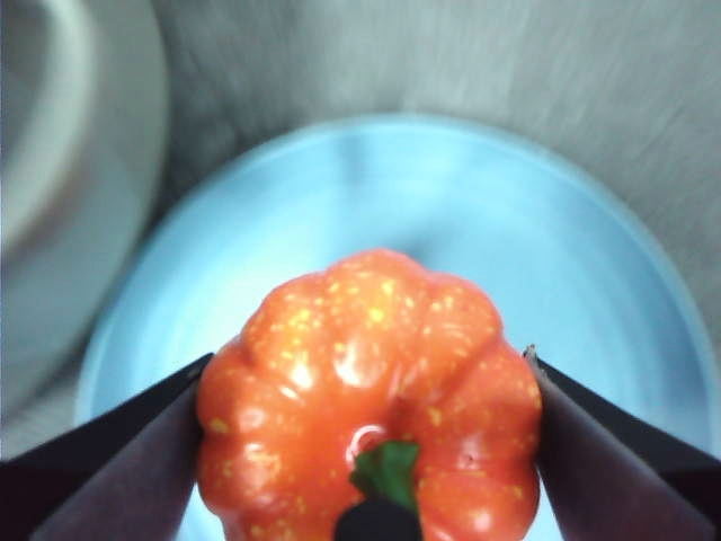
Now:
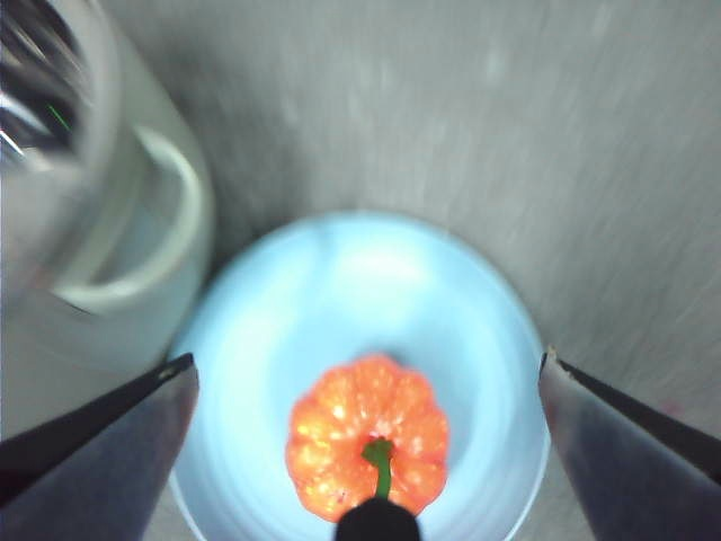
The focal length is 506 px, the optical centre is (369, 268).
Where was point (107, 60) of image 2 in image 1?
out of view
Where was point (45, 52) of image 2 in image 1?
out of view
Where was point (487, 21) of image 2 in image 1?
out of view
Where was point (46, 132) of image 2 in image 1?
out of view
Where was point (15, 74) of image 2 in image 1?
out of view
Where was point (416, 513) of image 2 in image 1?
out of view
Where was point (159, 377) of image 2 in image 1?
on the gripper
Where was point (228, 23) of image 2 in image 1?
out of view
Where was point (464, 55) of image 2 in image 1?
out of view
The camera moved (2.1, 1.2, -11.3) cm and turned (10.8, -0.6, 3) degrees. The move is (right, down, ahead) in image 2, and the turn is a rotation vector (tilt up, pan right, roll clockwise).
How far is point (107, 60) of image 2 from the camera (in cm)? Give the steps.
Same point in image 1: out of view, so can't triangulate
Estimated depth ≈ 19.9 cm
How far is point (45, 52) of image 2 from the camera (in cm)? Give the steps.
Same point in image 1: out of view, so can't triangulate
Estimated depth ≈ 27.5 cm
